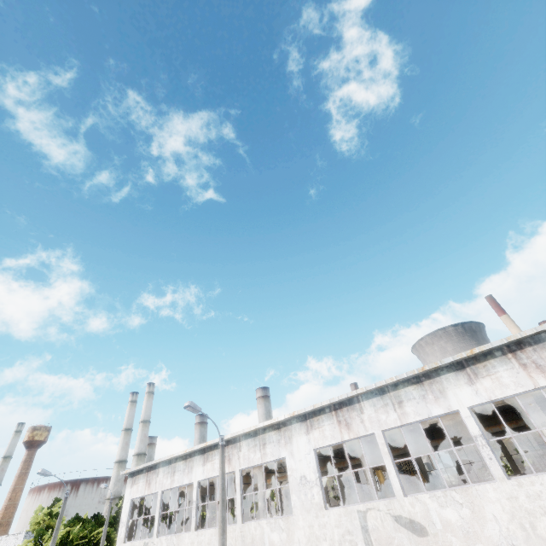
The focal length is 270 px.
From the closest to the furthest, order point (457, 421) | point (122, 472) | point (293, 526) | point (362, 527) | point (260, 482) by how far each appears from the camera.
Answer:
point (362, 527)
point (293, 526)
point (260, 482)
point (122, 472)
point (457, 421)

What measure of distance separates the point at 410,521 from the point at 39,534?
3847 cm

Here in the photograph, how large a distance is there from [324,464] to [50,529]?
30.3 m

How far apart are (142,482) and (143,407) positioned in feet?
151

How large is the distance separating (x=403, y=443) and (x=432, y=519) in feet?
63.9

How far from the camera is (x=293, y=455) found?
15961 mm

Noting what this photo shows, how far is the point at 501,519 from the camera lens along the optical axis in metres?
10.1

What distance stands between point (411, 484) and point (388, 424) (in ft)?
62.8

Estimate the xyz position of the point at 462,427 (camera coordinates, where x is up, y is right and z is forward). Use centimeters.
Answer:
(-1460, 1789, 2573)

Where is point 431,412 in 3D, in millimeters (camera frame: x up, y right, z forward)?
(-6594, 7482, 12906)

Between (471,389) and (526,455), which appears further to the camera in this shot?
(526,455)

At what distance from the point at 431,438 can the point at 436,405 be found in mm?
15569

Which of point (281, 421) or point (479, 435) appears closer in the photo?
point (479, 435)

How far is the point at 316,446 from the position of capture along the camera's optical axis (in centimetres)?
1539

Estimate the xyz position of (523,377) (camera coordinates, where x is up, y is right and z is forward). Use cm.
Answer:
(-441, 1057, 1152)

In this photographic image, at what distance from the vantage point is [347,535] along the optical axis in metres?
12.7

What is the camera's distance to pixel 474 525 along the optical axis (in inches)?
412

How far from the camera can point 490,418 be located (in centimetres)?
2486

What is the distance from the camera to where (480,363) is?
12.6m

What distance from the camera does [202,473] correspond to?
1931cm

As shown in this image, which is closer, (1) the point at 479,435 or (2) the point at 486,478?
(1) the point at 479,435

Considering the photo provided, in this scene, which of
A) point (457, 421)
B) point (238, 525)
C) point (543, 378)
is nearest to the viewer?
point (543, 378)

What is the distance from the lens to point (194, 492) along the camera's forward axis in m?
19.0
